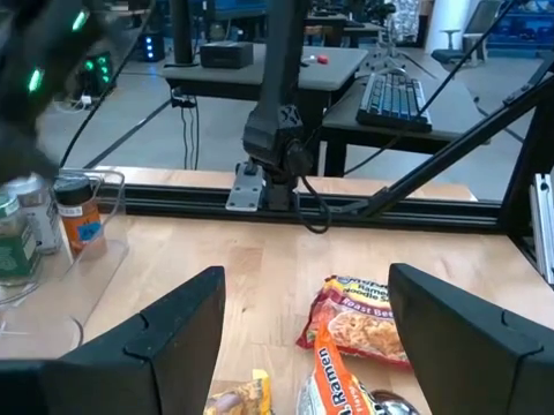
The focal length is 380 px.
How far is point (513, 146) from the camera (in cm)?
291.3
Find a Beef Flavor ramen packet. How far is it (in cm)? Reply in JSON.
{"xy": [352, 300], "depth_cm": 39.4}
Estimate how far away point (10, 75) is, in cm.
26.3
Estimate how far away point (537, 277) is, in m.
0.49
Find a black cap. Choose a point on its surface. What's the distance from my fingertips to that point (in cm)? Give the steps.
Where the fingertips would meet: pixel (304, 276), depth ~ 11.0 cm
Black cap: pixel (73, 185), depth ~ 46.0 cm
Forward = object depth - fingertip depth = 46.0 - 11.0 = 35.0 cm
Right of the fingertips ~ -25.3 cm
Down from the fingertips ~ -5.2 cm
Distance = sqrt(forward**2 + right**2 + down**2) = sqrt(35.0**2 + (-25.3)**2 + (-5.2)**2) = 43.5 cm
